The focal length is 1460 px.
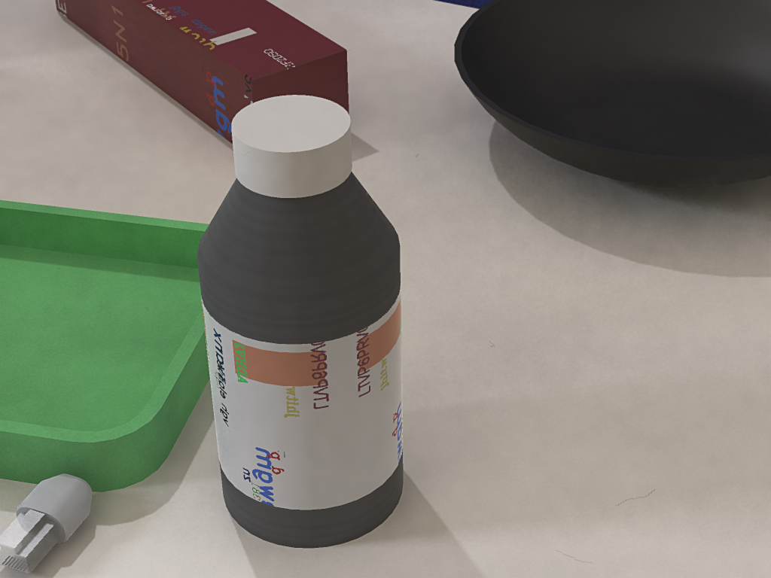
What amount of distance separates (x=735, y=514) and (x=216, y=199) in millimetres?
245

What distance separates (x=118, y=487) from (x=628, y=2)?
13.68 inches

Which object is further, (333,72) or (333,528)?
(333,72)

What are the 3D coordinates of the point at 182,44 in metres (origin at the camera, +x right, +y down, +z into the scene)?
(-0.085, -0.103, 0.611)

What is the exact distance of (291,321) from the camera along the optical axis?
369 millimetres

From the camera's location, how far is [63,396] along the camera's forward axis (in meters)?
0.468

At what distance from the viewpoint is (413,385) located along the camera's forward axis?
1.556 ft

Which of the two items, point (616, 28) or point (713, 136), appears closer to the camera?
point (713, 136)

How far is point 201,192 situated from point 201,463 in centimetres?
16.0

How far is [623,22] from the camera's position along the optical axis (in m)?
0.656

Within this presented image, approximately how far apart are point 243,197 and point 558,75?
0.297 m

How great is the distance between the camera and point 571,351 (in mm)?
488

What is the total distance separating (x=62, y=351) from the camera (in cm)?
48.8

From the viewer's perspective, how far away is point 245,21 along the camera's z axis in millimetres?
615

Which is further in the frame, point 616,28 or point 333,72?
point 616,28

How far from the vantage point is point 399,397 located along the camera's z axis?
41.0 cm

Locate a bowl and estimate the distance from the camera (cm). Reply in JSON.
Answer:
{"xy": [629, 84], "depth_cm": 63.6}

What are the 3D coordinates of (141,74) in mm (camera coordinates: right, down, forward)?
(-110, -97, 659)
